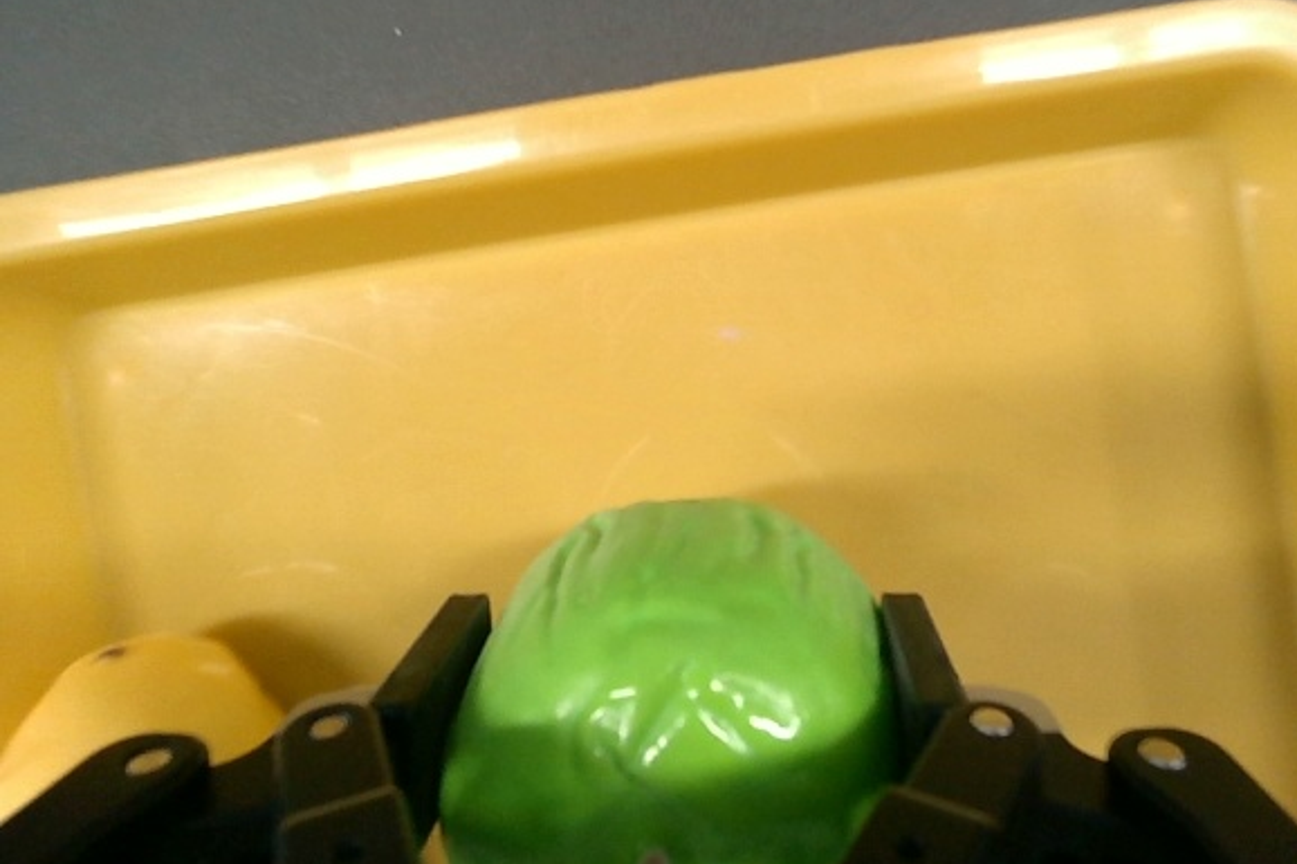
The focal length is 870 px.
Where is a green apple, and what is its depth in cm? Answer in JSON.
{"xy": [665, 683], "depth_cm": 11.7}
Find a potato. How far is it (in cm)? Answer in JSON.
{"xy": [126, 692], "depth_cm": 17.5}
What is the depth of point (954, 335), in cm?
21.0
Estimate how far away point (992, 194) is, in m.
0.209
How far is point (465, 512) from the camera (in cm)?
21.1
